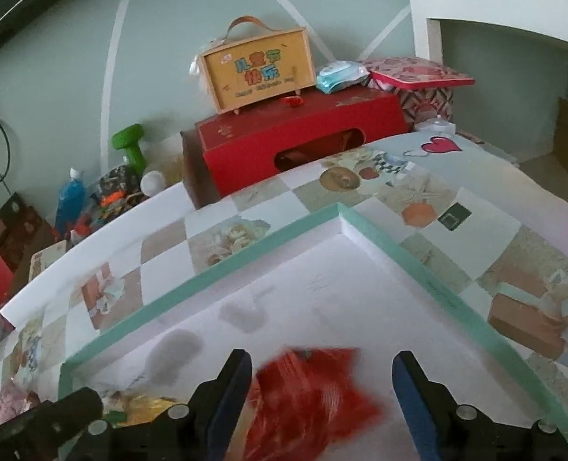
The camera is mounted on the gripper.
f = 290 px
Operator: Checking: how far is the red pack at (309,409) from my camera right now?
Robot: 13.8 cm
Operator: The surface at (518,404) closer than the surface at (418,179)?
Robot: yes
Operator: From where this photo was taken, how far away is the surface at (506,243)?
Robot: 16.4 cm
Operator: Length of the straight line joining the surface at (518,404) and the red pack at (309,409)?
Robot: 12.0 cm
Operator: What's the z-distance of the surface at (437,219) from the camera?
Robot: 21.7 cm
